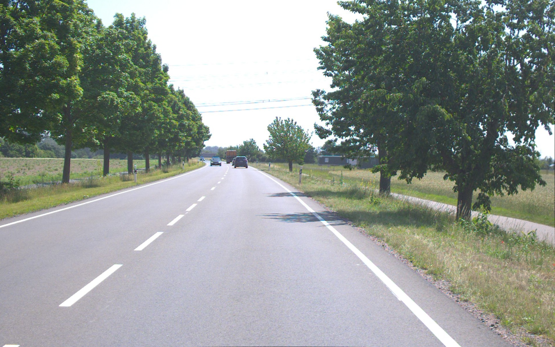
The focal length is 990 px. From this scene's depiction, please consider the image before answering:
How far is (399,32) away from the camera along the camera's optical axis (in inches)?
1115

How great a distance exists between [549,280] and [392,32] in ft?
52.1

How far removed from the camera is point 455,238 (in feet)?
64.9

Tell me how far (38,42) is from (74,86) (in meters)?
2.19

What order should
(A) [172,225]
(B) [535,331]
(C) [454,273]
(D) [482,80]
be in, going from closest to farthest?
(B) [535,331]
(C) [454,273]
(A) [172,225]
(D) [482,80]

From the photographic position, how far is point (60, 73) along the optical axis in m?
35.7

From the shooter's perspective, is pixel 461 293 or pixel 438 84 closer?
pixel 461 293

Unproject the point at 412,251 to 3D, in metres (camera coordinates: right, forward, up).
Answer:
(2.21, 16.03, -1.31)

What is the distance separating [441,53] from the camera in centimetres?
2540

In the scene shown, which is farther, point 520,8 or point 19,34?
point 19,34

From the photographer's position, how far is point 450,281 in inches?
487

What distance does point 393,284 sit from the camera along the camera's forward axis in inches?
467

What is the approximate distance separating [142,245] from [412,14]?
13079 millimetres

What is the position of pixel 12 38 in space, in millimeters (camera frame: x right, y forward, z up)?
(-9281, 34992, 4609)

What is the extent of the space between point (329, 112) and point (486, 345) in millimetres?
36208

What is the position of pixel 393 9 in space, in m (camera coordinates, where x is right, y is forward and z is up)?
(3.39, 28.50, 4.59)

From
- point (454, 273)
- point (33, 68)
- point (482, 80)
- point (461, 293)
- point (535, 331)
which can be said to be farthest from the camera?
point (33, 68)

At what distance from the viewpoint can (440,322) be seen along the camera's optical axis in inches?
364

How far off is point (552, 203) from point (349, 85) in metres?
9.99

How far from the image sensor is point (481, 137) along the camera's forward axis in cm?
2515

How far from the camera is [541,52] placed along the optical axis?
1010 inches

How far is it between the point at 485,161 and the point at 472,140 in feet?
4.57

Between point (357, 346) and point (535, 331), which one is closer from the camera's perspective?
point (357, 346)
